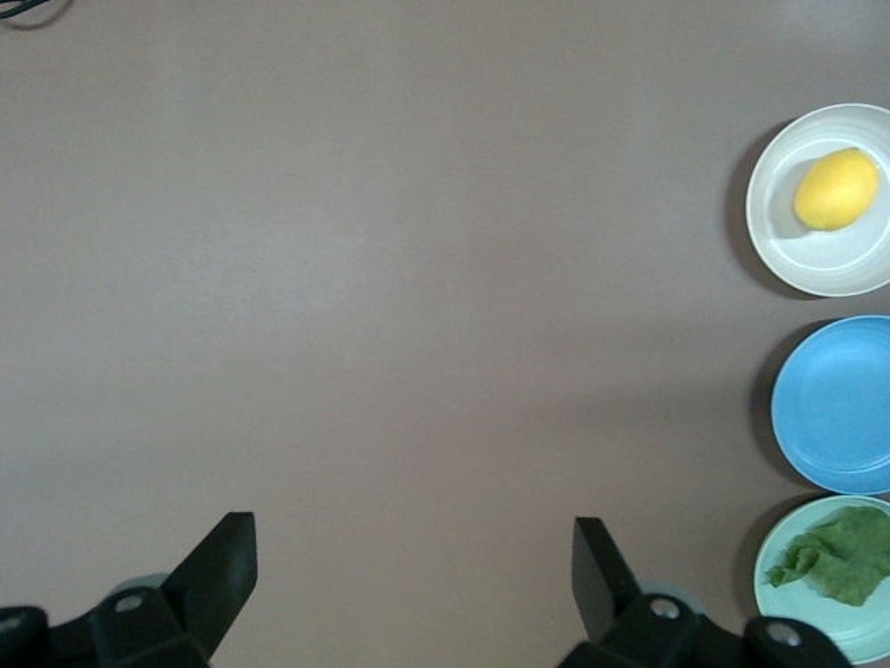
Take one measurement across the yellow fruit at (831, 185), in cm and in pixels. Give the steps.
Real size ~ 6.5 cm
Opposite edges: (812, 166), (860, 214)
Apparent size = sqrt((860 - 812)**2 + (214 - 166)**2) = 68 px
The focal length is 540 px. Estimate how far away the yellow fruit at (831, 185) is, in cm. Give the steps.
Depth = focal length * real size / apparent size = 540 * 6.5 / 68 = 51.6 cm
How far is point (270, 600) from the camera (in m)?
0.649
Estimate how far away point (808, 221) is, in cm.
54.1
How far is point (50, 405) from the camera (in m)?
0.639
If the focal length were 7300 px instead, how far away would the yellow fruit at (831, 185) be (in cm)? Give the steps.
Depth = focal length * real size / apparent size = 7300 * 6.5 / 68 = 697.8 cm
